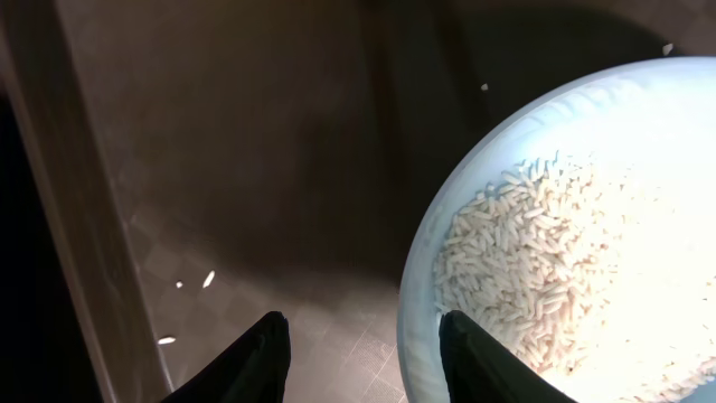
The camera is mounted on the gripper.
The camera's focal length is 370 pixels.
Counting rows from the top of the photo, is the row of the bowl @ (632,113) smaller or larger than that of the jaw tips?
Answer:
The row number is smaller for the bowl @ (632,113).
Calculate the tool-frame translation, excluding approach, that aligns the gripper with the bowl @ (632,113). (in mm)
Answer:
The gripper should go 87 mm right and 47 mm up.
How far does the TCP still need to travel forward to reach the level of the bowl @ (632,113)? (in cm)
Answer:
I'd say 4.5 cm.
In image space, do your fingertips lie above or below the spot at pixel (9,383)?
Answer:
In the photo, the fingertips are above the spot at pixel (9,383).
